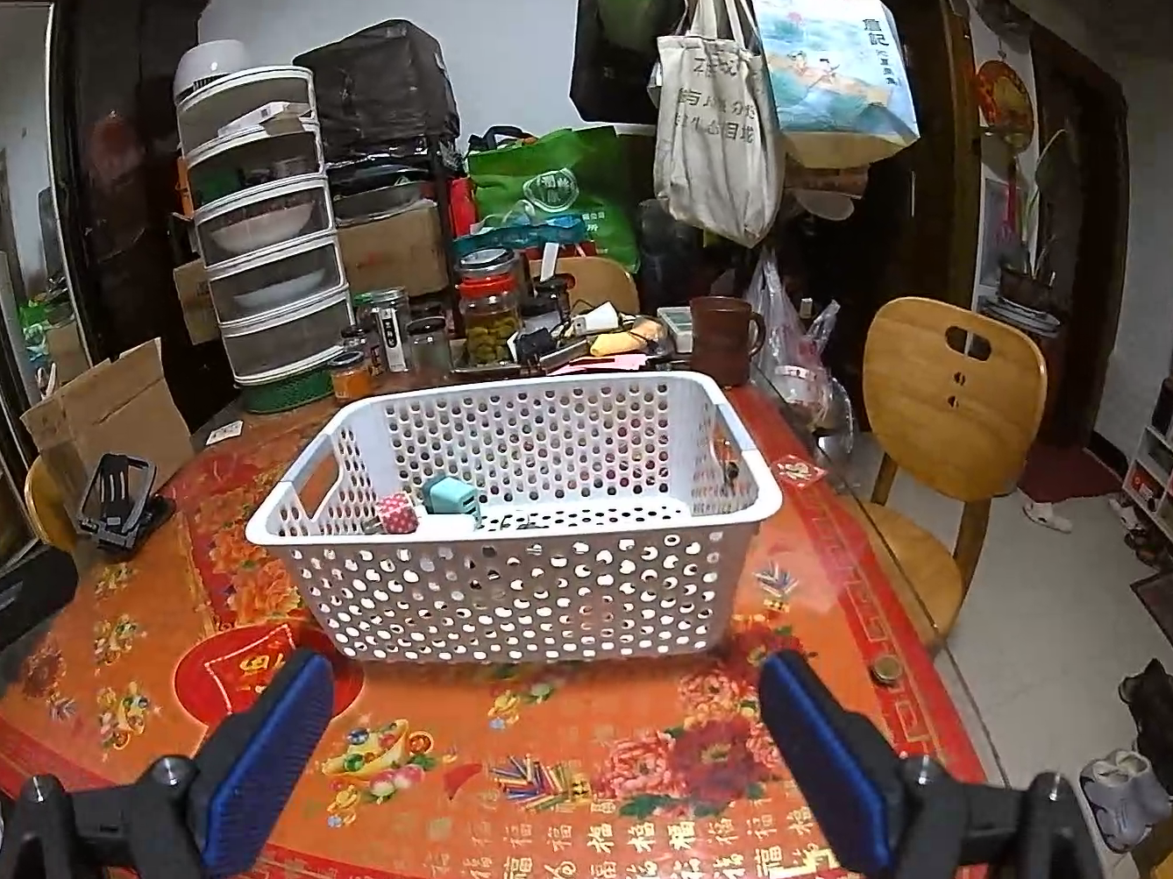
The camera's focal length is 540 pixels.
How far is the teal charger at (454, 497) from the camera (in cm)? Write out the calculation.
Real span ≈ 4.8 cm
Endpoints: (424, 491), (479, 503)
Span in pixels = √((479 − 424)² + (503 − 491)²) = 56 px
Depth = focal length × real span ÷ span in pixels = 540 × 4.8 ÷ 56 = 46.3 cm
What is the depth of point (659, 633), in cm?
31.3
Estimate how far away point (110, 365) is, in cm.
53.2
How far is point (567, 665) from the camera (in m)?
0.349
